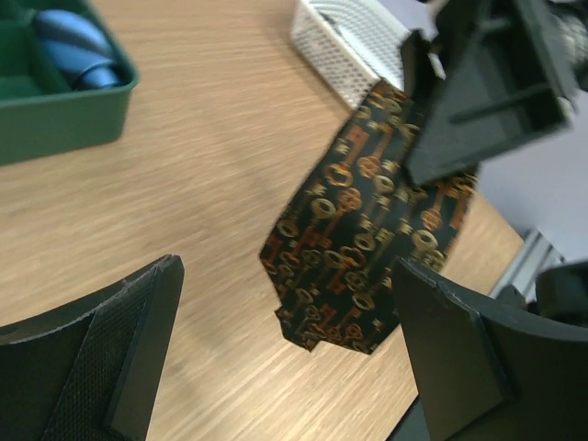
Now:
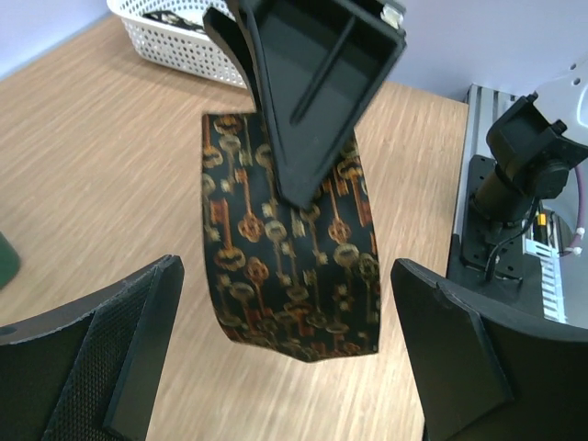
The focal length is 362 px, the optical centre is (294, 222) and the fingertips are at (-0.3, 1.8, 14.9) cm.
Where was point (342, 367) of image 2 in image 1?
[325, 378]
